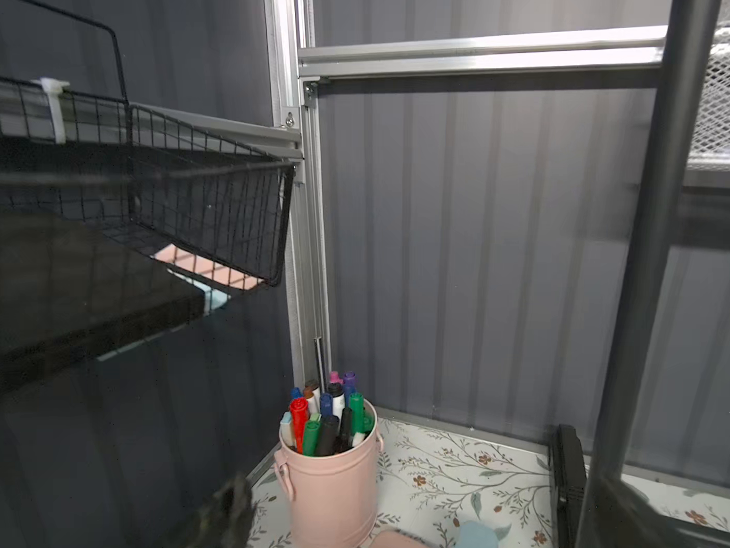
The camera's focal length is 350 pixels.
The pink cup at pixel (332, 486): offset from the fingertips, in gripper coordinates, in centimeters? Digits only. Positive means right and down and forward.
[-7.6, 19.7, 14.1]

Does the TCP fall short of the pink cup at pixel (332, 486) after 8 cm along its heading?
yes

